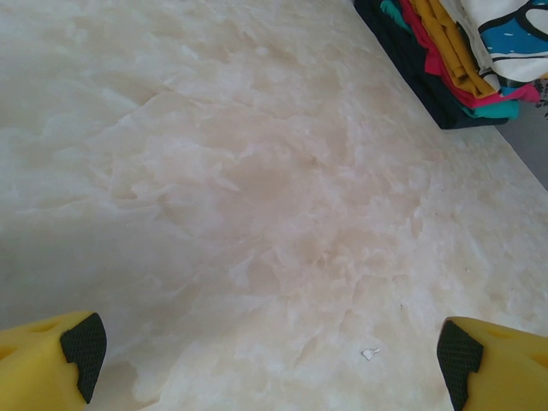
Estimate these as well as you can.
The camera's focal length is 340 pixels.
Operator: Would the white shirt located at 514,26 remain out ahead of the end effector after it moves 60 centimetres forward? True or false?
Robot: false
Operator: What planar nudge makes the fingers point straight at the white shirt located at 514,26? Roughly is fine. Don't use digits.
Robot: right twenty-six centimetres, up nine centimetres
